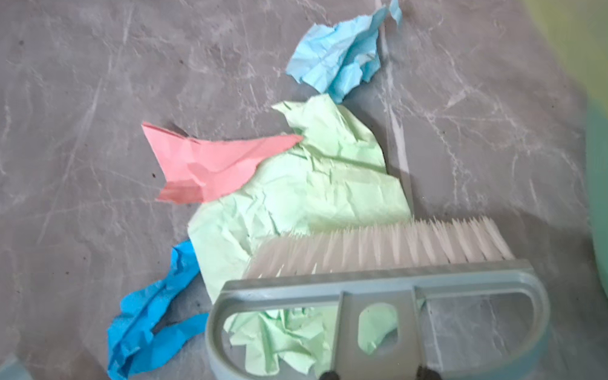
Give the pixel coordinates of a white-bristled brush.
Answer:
[379,260]

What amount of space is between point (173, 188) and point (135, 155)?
41mm

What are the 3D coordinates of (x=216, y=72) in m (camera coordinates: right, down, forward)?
(-0.058, -0.078, 0.296)

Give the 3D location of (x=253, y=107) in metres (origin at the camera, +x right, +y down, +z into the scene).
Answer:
(-0.030, -0.051, 0.272)

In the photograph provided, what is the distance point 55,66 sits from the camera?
34.9cm

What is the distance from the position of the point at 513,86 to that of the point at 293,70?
5.38 inches

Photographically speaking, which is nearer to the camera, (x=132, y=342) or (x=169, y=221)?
(x=132, y=342)

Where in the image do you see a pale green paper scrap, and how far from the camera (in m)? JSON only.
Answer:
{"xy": [316, 184], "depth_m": 0.213}

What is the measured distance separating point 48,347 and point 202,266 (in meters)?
0.090

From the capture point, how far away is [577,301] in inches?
6.58

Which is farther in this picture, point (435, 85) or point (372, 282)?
point (435, 85)

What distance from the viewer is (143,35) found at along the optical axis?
336 mm

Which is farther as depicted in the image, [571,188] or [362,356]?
[571,188]

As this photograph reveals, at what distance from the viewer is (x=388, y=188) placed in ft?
0.674

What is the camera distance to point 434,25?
25.7 centimetres

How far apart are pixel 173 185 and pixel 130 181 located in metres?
0.030

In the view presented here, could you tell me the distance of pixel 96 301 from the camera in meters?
0.247

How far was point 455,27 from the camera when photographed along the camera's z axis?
251 millimetres

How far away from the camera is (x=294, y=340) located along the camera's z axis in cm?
18.8
